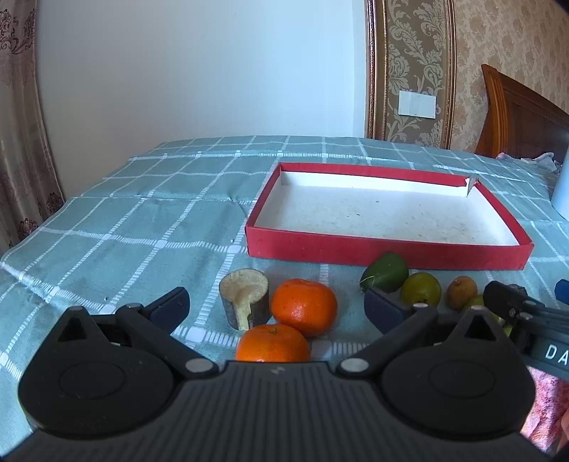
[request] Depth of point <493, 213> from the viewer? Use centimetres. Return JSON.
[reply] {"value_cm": 27.4}
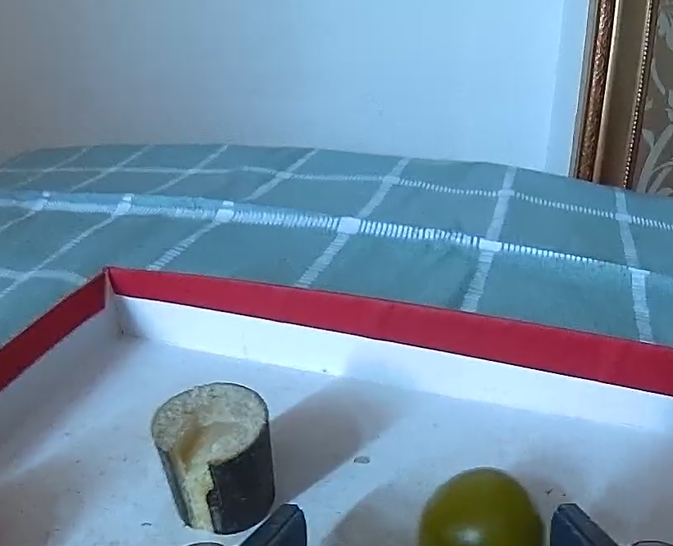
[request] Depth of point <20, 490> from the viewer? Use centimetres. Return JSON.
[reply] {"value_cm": 18.8}
